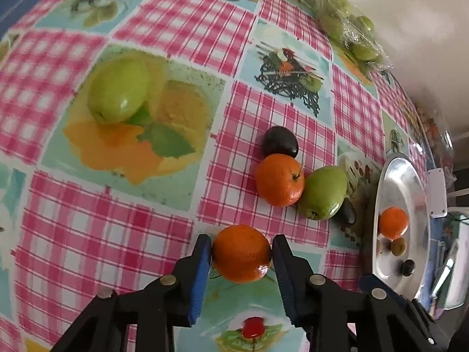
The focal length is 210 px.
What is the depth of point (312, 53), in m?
0.224
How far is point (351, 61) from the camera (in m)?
0.270
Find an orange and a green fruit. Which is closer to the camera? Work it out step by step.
Orange: at (240, 252), depth ≈ 10.8 cm
Green fruit: at (324, 191), depth ≈ 14.6 cm
Comparison: 10.8 < 14.6
Closer: orange
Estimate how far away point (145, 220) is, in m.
0.121
